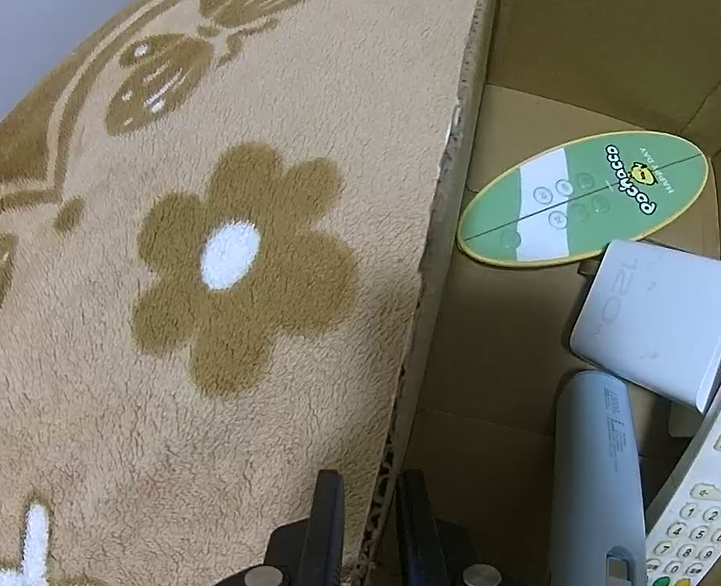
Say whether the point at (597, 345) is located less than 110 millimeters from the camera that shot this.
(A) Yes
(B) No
(B) No
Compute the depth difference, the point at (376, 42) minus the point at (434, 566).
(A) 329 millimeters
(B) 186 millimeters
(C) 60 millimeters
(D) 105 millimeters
(B) 186 millimeters
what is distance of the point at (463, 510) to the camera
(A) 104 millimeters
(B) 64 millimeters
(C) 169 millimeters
(C) 169 millimeters
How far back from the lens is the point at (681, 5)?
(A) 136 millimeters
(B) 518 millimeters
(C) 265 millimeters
(A) 136 millimeters
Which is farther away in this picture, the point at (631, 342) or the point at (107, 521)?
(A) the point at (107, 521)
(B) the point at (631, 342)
(A) the point at (107, 521)
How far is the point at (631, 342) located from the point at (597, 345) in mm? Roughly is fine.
15 millimeters
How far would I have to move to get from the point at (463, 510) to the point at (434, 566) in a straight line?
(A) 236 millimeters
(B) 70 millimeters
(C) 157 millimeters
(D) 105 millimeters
(D) 105 millimeters
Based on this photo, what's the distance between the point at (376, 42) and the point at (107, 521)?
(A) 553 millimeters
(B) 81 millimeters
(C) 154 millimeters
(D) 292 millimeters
(D) 292 millimeters
